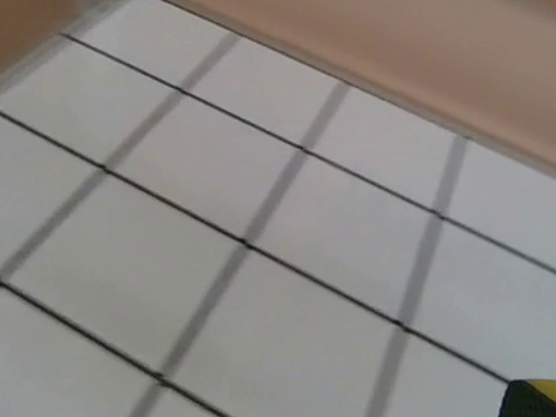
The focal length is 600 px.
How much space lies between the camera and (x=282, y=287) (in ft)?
1.131

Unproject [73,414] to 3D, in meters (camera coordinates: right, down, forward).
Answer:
(-0.093, 0.094, 0.265)

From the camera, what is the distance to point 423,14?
47.7cm

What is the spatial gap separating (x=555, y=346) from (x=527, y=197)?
0.124 metres

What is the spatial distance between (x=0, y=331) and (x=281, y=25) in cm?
35.5

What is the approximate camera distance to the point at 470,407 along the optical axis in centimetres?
32.8

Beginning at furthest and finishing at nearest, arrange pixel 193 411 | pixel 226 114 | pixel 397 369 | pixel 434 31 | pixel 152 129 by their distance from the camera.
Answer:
pixel 434 31, pixel 226 114, pixel 152 129, pixel 397 369, pixel 193 411

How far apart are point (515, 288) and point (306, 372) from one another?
0.519ft

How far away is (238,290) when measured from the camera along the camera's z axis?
1.100ft

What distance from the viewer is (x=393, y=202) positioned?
0.417m

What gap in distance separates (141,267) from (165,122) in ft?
0.407

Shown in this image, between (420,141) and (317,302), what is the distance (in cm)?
18.3

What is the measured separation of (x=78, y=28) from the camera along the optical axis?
45.5 centimetres

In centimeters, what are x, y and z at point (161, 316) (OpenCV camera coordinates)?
(-6.1, 5.6, 31.1)

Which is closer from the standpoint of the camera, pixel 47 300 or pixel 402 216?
pixel 47 300

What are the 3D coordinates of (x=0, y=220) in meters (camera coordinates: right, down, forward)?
(-0.155, 0.007, 0.320)

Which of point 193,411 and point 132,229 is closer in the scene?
point 193,411

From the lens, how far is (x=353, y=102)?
483mm

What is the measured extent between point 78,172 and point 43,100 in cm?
7.0

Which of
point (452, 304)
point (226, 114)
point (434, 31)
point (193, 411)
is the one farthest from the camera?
point (434, 31)

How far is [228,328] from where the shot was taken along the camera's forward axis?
0.318 metres

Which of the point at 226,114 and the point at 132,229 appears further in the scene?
the point at 226,114

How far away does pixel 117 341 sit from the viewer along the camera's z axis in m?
0.294
